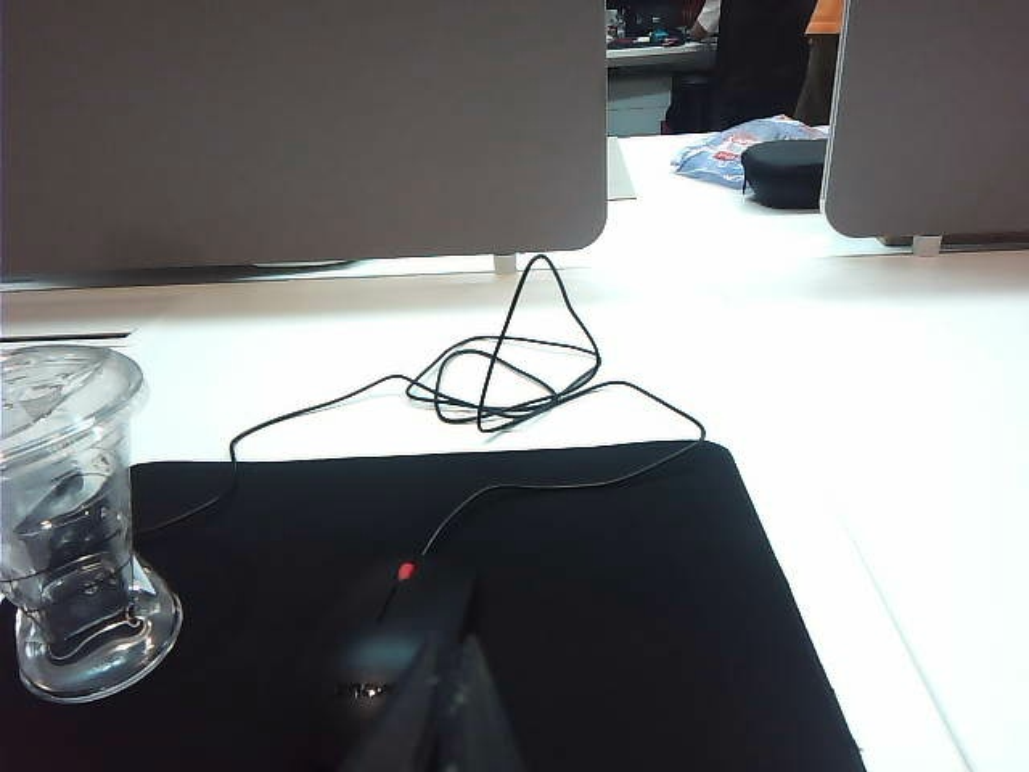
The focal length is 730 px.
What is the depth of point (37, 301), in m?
0.742
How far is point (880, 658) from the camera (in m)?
0.290
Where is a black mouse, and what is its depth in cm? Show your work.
Pixel: (405, 603)
Endpoints: (311, 707), (461, 566)
Span in pixels = √((461 - 311)² + (707 - 566)²) = 206 px
Actual span ≈ 8.5 cm
Distance from the camera = focal length · actual span / span in pixels = 730 · 8.5 / 206 = 30.1 cm
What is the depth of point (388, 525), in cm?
37.9
